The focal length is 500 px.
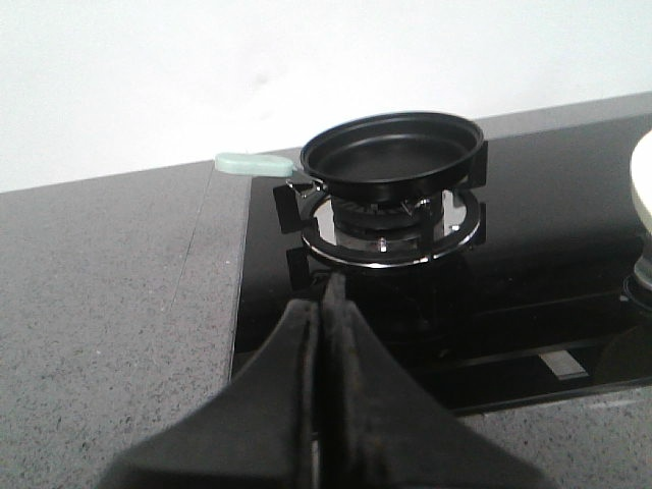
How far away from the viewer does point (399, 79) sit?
2.375 ft

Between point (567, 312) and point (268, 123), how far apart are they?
1.646 ft

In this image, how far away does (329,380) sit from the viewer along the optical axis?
0.094 metres

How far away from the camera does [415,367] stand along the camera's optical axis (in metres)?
0.332

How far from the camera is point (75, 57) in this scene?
66.2 cm

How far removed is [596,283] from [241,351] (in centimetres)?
27.3

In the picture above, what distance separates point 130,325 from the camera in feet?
1.379

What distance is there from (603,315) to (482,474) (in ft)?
1.148

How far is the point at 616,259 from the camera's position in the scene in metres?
0.406

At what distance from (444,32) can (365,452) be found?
71.8cm

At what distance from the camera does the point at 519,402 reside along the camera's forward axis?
0.989 ft

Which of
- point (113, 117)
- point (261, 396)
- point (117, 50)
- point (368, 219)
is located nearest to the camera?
point (261, 396)

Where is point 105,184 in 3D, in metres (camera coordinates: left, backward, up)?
(0.316, -0.716, 0.053)

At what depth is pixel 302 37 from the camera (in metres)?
0.681

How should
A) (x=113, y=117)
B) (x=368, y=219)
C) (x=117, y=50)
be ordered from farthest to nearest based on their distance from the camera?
(x=113, y=117), (x=117, y=50), (x=368, y=219)

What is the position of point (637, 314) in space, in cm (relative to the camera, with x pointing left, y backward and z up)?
(-21.5, -34.9, -6.4)

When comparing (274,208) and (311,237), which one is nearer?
(311,237)

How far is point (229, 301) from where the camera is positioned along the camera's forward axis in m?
0.433

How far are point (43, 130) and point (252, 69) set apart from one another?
304 mm

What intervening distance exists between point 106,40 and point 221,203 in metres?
0.269

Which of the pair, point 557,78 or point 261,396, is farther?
point 557,78

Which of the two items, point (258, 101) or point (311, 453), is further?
point (258, 101)

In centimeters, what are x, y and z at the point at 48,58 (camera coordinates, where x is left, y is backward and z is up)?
(36.4, -65.9, 21.4)
